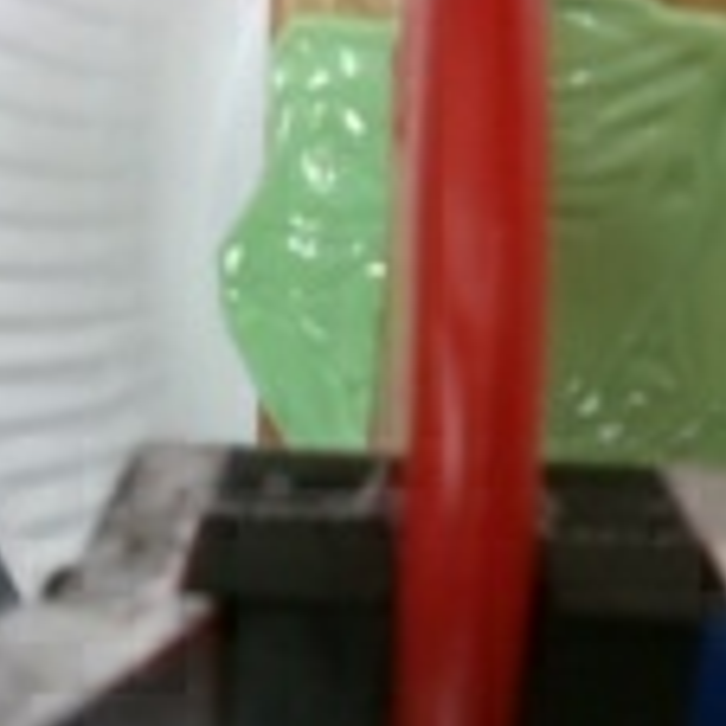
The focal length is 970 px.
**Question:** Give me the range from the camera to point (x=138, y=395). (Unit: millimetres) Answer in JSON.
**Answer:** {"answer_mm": 159}

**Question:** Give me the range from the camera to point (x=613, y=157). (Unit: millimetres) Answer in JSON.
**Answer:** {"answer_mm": 96}

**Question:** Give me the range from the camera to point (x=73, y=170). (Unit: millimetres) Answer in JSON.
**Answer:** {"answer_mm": 145}

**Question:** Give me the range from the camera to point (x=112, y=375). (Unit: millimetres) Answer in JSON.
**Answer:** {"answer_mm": 157}

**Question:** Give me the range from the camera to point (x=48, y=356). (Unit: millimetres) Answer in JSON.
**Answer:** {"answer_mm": 156}

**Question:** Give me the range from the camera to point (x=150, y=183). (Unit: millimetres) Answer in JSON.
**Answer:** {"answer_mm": 147}

